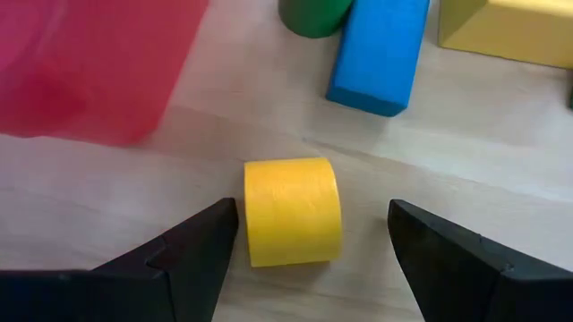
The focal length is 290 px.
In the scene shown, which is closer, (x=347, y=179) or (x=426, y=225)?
(x=426, y=225)

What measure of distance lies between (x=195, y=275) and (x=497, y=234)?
112mm

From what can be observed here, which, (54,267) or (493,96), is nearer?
(54,267)

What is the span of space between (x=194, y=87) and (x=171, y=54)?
0.047 feet

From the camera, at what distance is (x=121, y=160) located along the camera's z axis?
105 mm

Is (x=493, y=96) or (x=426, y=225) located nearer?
(x=426, y=225)

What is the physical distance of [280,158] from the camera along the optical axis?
11.0 centimetres

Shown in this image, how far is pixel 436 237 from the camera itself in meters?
0.077

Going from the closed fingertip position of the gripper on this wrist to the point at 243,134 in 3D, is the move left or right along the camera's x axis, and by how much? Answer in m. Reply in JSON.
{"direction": "left", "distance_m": 0.027}

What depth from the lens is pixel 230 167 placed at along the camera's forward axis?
4.25 inches

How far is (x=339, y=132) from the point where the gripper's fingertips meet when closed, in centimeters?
3.3

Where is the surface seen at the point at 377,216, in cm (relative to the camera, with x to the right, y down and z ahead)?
(3.4, 2.0, 10.9)

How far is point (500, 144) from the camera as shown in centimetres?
11.7

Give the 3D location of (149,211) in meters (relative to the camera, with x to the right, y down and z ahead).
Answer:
(-0.050, 0.017, 0.104)

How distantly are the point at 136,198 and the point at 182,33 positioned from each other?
62 millimetres

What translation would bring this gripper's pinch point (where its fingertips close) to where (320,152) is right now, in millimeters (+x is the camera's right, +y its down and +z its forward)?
(2, -23, 2)

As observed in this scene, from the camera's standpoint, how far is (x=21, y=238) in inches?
3.92

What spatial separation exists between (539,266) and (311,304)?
0.224ft

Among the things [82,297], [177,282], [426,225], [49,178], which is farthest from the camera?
[49,178]

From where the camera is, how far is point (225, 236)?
0.303 feet

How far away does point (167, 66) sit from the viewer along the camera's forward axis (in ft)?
0.335

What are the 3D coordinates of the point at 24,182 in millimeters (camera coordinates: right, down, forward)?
(-94, 7, 102)

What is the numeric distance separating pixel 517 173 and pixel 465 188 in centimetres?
2.3

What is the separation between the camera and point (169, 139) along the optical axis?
10.8cm

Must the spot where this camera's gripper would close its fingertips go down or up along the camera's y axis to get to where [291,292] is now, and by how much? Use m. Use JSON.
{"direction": "down", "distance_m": 0.027}

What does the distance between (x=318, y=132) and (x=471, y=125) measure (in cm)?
6.3

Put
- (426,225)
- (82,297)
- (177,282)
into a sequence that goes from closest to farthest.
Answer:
(82,297) → (177,282) → (426,225)
